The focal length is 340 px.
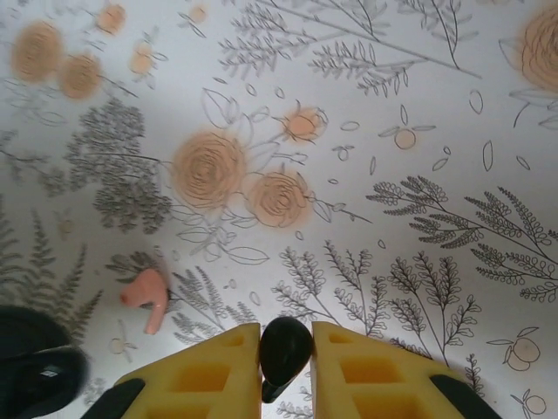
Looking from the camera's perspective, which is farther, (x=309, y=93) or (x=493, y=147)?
(x=309, y=93)

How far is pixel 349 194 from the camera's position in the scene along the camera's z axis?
158mm

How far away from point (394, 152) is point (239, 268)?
3.60 inches

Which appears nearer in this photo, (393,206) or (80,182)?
(393,206)

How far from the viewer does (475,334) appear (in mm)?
139

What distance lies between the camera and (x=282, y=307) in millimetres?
160

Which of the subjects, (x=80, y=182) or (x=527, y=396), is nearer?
(x=527, y=396)

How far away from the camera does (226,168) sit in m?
0.174

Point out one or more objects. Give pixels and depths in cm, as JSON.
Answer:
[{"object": "dark earbud", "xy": [284, 350], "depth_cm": 8.1}]

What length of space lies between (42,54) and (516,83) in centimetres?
26.6

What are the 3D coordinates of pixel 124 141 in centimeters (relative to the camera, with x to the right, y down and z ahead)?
(-8.9, -3.8, 19.1)

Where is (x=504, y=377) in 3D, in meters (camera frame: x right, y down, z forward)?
(0.090, 0.068, 0.135)

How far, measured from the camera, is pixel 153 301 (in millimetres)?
171

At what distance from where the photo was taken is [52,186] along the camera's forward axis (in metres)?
0.200

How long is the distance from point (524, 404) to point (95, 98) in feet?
0.849

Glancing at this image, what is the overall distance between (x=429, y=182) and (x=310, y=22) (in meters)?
0.099

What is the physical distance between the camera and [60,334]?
0.115 meters

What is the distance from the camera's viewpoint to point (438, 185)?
149mm
